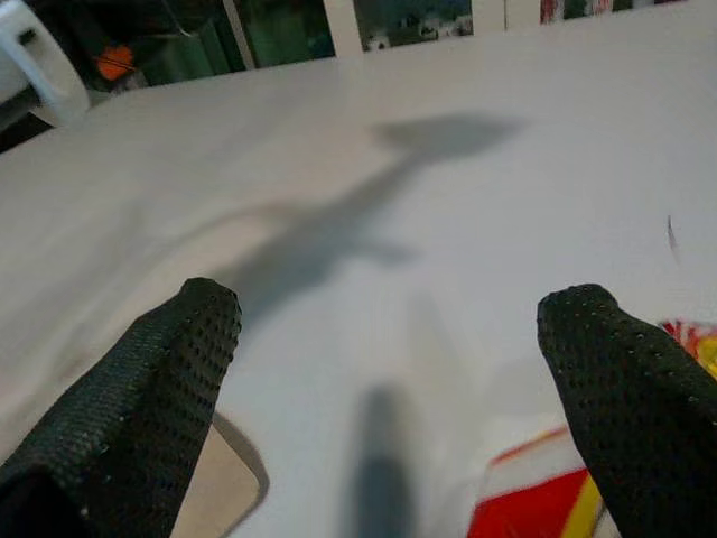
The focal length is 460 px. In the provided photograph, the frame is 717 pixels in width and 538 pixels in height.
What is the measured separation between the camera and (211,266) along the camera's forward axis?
0.879 feet

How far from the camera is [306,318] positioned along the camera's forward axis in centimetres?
21.0

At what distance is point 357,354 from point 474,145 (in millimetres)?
196

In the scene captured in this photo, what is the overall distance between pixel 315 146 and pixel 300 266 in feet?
0.58

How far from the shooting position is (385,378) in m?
0.17

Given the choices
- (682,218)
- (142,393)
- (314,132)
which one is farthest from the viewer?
(314,132)

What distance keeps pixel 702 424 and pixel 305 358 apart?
15.0 centimetres

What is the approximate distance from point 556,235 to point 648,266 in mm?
41

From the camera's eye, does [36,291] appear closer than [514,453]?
No

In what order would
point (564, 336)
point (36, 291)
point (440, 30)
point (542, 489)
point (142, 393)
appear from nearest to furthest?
1. point (142, 393)
2. point (564, 336)
3. point (542, 489)
4. point (36, 291)
5. point (440, 30)

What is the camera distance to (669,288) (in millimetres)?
173

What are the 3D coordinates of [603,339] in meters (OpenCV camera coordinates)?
(0.041, 0.013, 0.076)

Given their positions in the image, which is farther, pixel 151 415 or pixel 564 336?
pixel 564 336

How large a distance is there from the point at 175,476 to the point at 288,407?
0.10 metres

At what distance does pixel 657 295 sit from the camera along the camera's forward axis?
171 mm

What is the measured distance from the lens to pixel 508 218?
0.23 metres

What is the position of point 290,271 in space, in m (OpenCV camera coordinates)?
(-0.036, 0.005, 0.243)

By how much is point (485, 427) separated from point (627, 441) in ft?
0.26

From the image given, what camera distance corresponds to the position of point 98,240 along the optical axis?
0.34 metres

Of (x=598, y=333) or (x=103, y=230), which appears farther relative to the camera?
(x=103, y=230)

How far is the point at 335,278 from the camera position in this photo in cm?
22.9

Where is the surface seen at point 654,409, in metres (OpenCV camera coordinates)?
(0.042, 0.021, 0.064)

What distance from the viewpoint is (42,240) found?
36.8cm
